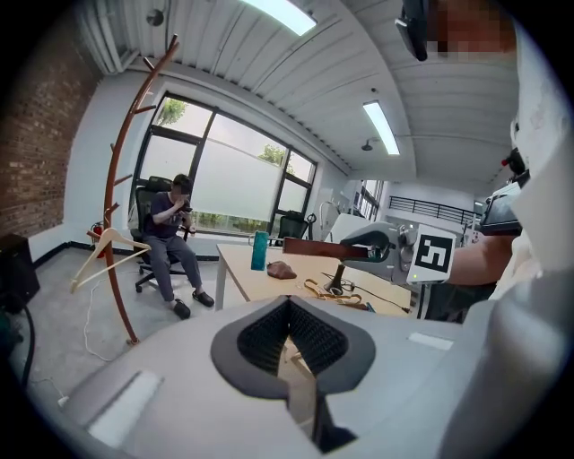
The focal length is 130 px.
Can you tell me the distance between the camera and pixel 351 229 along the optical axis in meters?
0.522

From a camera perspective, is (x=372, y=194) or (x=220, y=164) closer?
(x=220, y=164)

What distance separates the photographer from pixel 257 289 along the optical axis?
48.2 centimetres

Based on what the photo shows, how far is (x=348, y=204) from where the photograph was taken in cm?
340.3

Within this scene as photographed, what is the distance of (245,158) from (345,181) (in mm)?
2996

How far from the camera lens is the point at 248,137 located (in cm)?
223.7

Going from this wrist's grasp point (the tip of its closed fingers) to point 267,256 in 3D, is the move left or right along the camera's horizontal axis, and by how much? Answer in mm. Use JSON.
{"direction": "left", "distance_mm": 124}

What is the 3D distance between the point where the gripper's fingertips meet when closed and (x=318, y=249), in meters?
0.143

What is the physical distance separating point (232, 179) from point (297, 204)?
5.416 feet

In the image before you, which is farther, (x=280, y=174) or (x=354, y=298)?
(x=280, y=174)

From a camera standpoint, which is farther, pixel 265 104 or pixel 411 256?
pixel 265 104

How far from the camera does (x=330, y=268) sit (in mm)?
886

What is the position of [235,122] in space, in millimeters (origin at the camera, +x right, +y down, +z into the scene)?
(-922, -1942, 2006)

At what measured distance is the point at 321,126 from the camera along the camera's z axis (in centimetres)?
225.4

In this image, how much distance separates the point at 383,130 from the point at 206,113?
2755 mm

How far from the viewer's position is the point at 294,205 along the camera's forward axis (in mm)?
3282

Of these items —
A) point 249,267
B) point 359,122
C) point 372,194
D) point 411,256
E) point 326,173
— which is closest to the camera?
point 411,256

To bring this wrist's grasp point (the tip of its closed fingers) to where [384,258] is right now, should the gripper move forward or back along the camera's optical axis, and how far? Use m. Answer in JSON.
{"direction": "forward", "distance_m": 0.095}

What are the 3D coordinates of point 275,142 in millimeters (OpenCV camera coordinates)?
(-218, -1824, 2588)

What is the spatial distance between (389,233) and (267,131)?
9.696 feet

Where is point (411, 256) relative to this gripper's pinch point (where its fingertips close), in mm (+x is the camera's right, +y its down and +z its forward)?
(194, -8, 61)

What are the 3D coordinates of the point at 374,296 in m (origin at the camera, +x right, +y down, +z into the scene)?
(0.466, 0.357, 0.596)

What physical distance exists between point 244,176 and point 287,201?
45.26 inches

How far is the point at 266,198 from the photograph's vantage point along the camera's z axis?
279.7 cm

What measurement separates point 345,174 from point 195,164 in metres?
3.788

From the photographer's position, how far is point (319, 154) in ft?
9.647

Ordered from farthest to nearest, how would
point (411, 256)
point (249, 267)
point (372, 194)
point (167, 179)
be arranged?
point (372, 194) → point (167, 179) → point (249, 267) → point (411, 256)
